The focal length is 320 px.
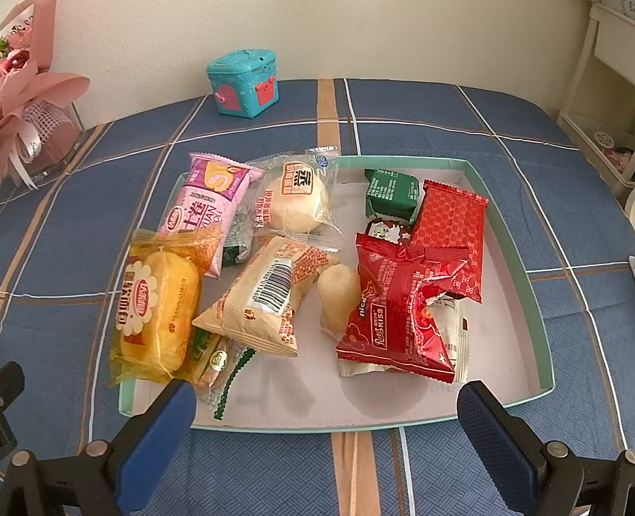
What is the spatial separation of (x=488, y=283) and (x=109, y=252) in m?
0.363

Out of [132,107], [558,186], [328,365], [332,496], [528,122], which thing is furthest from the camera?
[132,107]

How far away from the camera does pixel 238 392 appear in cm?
19.5

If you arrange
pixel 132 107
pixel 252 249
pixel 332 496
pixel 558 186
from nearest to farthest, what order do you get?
pixel 332 496 < pixel 252 249 < pixel 558 186 < pixel 132 107

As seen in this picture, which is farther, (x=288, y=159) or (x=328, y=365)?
(x=288, y=159)

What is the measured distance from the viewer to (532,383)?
6.89 inches

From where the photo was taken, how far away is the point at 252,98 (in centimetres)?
38.6

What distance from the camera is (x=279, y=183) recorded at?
0.245 meters

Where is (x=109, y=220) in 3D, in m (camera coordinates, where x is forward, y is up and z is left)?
(0.308, 0.049, 0.242)

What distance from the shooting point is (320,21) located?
15.76 inches

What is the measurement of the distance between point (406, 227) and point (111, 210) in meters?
0.326

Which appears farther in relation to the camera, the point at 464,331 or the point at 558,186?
the point at 558,186

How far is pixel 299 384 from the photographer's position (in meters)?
0.197

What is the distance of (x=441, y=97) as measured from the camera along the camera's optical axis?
43.4cm

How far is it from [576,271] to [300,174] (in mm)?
280

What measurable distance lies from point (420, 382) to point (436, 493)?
0.078 meters

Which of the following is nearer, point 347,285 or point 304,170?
point 347,285

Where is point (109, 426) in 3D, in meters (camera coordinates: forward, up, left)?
(0.177, -0.124, 0.161)

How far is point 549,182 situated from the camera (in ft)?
1.029

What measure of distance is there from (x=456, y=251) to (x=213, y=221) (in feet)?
0.524

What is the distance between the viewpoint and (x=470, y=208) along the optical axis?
24.1 centimetres

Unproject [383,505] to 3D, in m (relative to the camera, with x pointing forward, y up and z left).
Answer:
(0.145, -0.149, -0.040)

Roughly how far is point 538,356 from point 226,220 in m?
0.247
